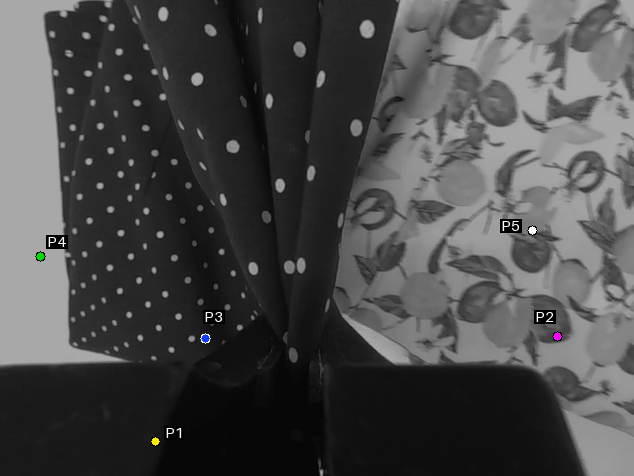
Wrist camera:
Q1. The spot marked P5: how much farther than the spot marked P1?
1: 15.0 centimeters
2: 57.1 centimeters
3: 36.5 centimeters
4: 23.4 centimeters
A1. 1

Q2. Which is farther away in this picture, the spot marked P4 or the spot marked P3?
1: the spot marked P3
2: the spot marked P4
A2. 2

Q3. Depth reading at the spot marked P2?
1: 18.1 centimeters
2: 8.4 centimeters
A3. 1

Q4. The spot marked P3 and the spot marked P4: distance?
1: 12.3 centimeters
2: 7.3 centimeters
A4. 1

